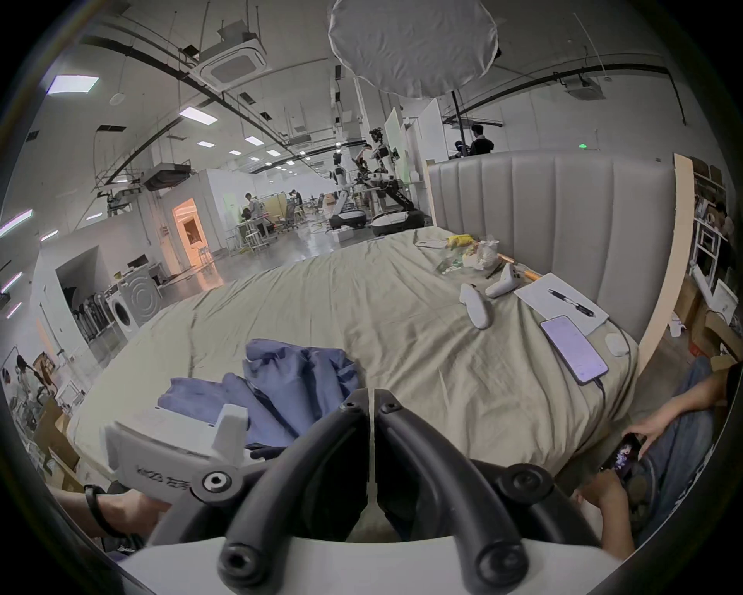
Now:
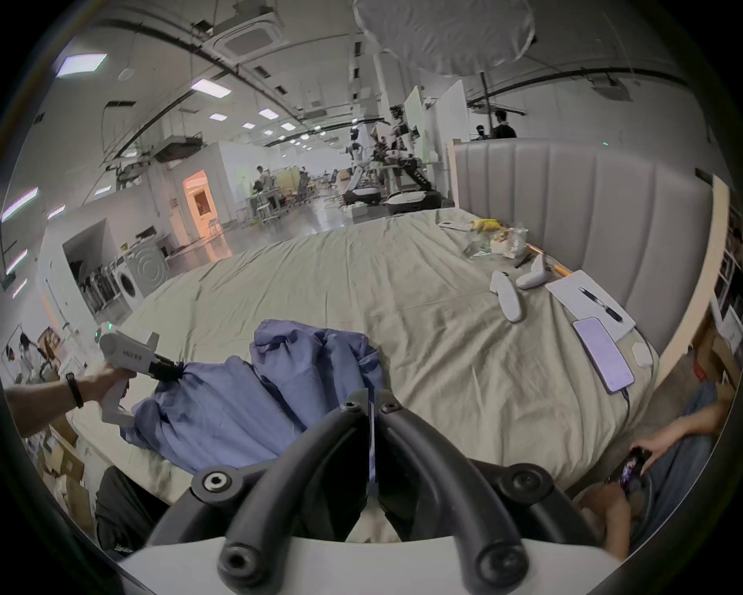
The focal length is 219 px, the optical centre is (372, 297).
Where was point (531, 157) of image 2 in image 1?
[496, 172]
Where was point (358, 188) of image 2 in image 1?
[344, 212]
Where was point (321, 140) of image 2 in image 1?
[307, 165]
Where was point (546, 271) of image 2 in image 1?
[515, 278]
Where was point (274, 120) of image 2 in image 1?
[260, 146]
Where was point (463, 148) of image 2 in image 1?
[436, 168]
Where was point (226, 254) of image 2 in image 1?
[218, 282]
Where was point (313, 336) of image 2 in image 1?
[299, 352]
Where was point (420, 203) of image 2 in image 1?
[404, 224]
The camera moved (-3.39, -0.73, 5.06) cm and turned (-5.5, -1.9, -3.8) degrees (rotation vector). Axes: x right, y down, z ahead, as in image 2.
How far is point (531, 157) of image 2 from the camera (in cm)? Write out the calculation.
Match in image 1: (496, 172)
Lens distortion: too large to triangulate
Depth by eye ~ 45.3 cm
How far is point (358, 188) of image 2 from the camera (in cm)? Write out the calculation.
Match in image 1: (344, 212)
Lens distortion: too large to triangulate
Depth by eye ~ 378.1 cm
